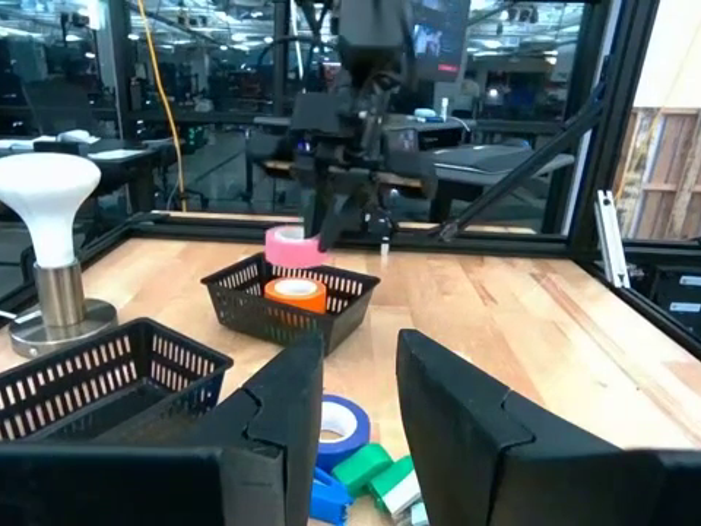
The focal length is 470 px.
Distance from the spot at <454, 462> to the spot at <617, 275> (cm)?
About 70.7 centimetres.
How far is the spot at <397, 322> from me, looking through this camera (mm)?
About 539 millimetres.
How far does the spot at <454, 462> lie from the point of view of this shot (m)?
About 0.073 metres.
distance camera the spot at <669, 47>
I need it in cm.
About 344.0 centimetres.
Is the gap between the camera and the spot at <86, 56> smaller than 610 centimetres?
Yes.
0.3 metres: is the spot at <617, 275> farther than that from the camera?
Yes.
